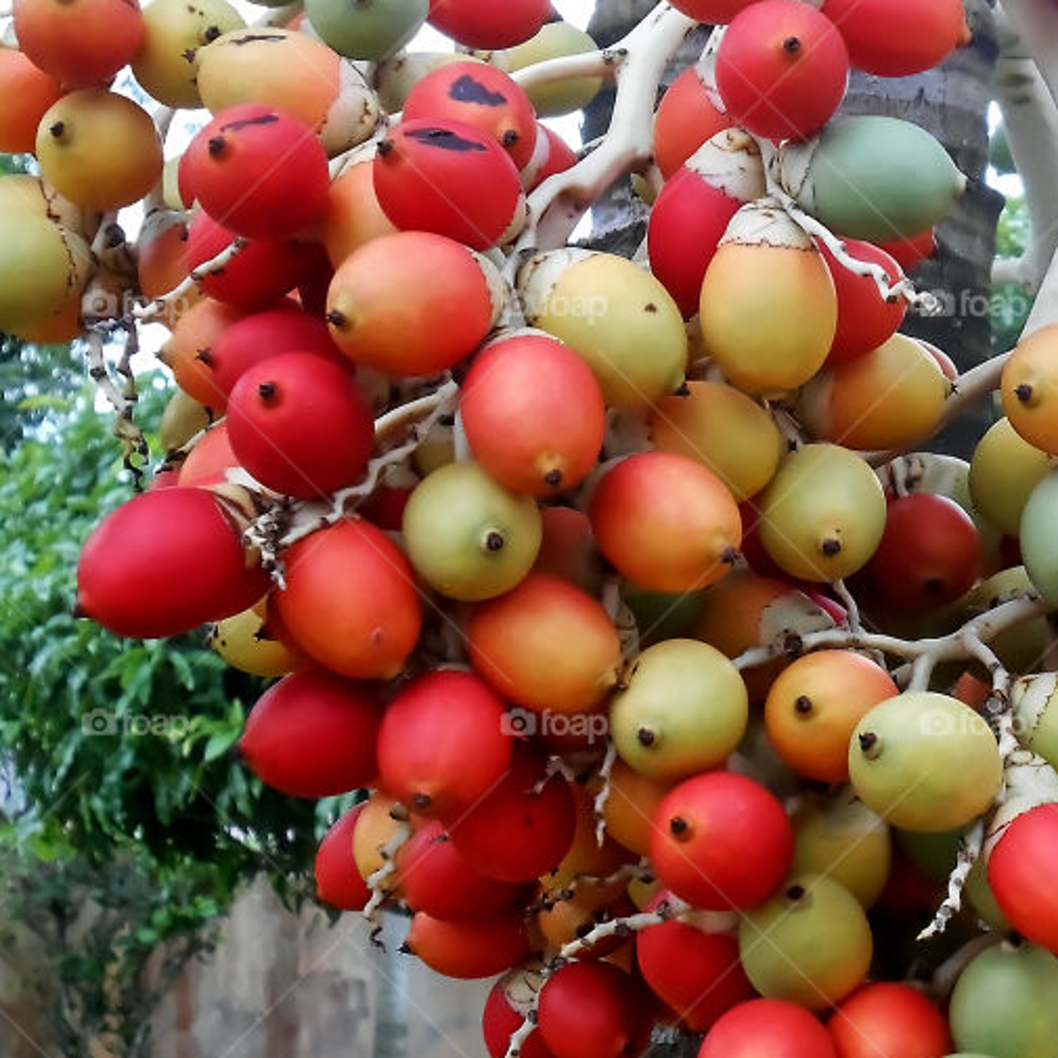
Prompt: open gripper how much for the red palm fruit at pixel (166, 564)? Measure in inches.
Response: 1.0 in.

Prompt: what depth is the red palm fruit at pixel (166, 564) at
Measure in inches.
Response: 25.5 in.

